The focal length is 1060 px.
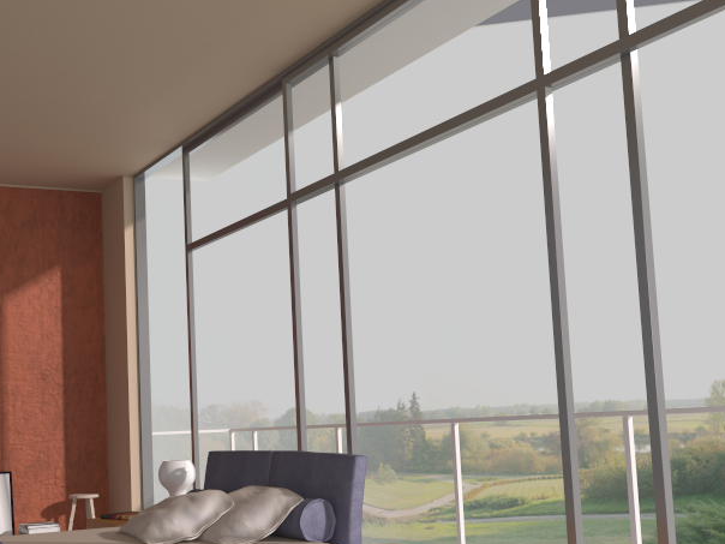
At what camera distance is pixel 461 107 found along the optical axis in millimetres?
25604

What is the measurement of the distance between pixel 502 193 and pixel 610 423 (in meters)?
5.78

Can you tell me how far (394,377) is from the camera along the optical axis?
24975 mm

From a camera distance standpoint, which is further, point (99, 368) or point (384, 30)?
point (99, 368)

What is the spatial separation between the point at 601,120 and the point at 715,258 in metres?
4.03

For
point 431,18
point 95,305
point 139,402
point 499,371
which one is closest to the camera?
point 431,18

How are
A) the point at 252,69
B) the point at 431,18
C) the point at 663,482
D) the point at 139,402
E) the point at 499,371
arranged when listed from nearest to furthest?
the point at 663,482 → the point at 431,18 → the point at 252,69 → the point at 139,402 → the point at 499,371

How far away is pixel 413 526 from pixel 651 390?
21.3m

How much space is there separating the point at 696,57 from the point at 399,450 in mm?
11230

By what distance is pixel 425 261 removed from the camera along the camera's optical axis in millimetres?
25237

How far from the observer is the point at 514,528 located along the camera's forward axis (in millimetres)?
24107

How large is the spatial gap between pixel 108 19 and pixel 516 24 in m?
21.4

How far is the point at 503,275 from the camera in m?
24.9

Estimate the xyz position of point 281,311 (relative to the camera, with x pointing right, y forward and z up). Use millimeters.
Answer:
(-1957, 25595, -958)

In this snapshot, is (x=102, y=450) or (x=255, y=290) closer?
(x=102, y=450)

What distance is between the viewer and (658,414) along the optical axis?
3.80 metres

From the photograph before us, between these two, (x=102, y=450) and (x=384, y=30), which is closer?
(x=384, y=30)

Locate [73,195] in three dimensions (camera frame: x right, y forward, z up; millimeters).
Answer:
(-2440, 8890, 651)

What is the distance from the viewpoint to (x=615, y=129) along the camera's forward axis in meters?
25.0

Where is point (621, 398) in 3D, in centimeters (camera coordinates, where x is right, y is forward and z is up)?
(576, 2416, -283)

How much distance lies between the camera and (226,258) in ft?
85.2

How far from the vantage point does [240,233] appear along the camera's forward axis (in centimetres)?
2600

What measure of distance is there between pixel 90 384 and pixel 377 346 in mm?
16628
